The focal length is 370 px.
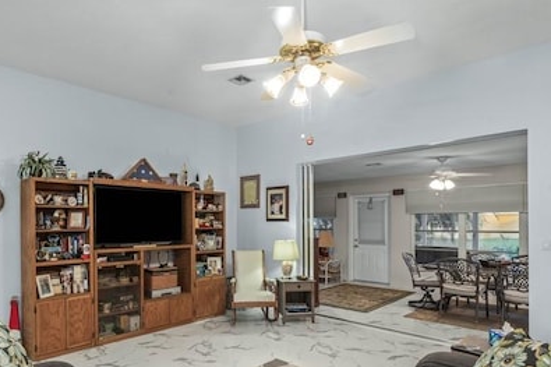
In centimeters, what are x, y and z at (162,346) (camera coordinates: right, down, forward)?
(-122, 176, 372)

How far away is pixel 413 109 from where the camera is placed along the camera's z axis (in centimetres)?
433

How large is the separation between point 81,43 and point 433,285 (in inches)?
222

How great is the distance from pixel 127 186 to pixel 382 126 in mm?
3042

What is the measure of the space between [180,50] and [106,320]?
301 cm

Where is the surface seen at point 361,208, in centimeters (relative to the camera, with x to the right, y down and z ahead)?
(202, 66, 918)

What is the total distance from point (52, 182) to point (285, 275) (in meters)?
3.15

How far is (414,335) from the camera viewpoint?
4.43m

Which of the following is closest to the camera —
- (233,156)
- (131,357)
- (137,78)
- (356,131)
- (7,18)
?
(7,18)

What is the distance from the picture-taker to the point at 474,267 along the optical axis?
18.7 feet

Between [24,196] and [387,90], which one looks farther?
[387,90]

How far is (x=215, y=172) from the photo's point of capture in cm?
570

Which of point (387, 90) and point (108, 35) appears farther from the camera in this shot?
point (387, 90)

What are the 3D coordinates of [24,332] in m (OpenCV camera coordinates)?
(-2.52, 1.49, 3.34)

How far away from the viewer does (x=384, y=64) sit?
12.9 ft

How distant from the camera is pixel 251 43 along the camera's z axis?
3288 millimetres

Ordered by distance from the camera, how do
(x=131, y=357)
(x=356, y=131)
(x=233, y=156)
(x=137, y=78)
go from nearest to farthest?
(x=131, y=357) → (x=137, y=78) → (x=356, y=131) → (x=233, y=156)

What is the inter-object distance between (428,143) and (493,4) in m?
1.48

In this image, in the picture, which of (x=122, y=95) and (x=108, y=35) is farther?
(x=122, y=95)

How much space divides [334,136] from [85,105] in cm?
302

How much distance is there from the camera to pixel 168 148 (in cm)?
507

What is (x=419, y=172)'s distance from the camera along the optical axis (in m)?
8.20

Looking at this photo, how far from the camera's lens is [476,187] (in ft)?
25.4
